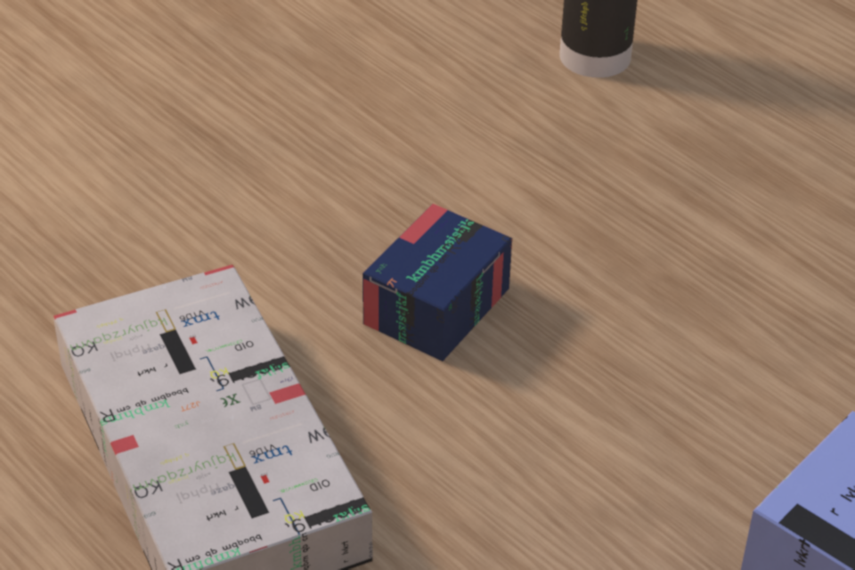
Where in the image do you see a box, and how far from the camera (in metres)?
(211, 432), 0.873 metres

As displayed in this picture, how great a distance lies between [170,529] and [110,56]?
16.21 inches

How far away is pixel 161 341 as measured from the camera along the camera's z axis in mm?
916

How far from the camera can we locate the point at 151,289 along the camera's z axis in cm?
94.3

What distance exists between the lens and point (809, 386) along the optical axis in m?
0.951

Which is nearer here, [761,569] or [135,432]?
[761,569]

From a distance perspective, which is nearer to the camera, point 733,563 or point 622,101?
point 733,563

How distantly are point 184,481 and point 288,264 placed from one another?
193 millimetres

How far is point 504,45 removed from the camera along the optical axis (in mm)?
1162

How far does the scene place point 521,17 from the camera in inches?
46.65

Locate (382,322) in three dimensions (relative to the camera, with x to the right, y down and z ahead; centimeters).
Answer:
(-2.3, 2.0, 96.8)

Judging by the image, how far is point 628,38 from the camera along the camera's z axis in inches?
44.49

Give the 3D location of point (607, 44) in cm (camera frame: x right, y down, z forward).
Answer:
(10.8, -14.5, 112.3)

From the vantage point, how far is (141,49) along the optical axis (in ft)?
3.784

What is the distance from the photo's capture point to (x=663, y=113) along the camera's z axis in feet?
3.657

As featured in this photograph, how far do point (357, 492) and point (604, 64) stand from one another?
1.283 ft

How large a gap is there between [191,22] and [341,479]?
1.393 ft
